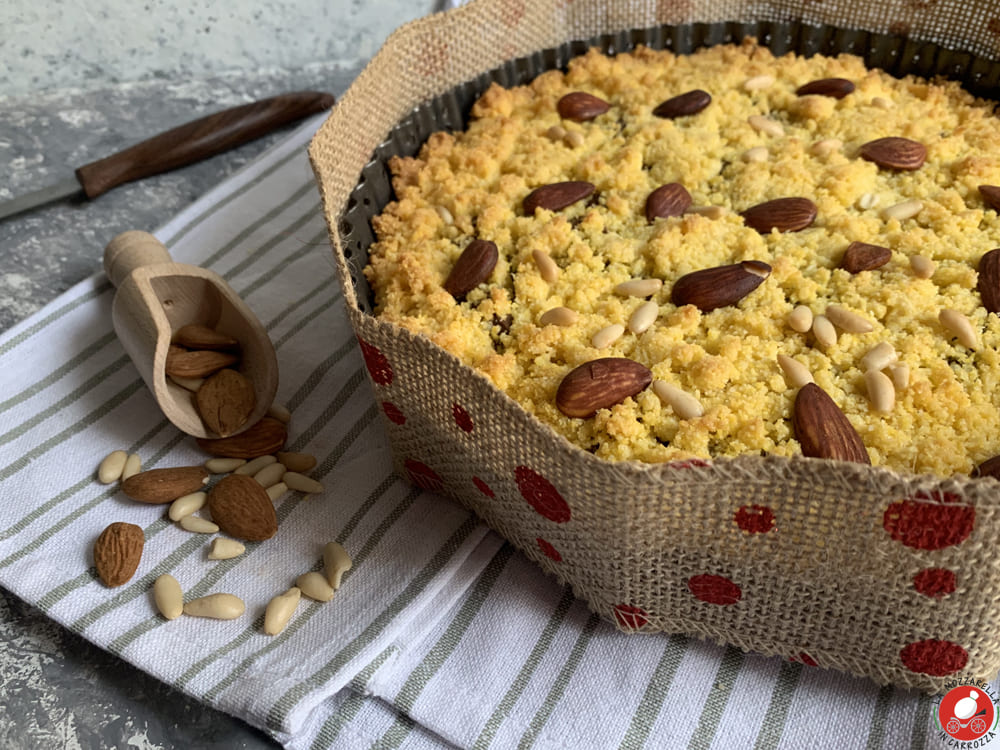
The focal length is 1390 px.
Question: Compute the norm of the vector from the wooden scoop at (174,309) to the almond with brown skin at (719,285).
Answer: approximately 14.6 cm

Question: How far from the wooden utensil handle at (200,139) is the scattered pine nut at (216,607)?
Answer: approximately 20.1 cm

Question: will need to grip the scattered pine nut at (216,607), how wide is it
Answer: approximately 0.6 cm

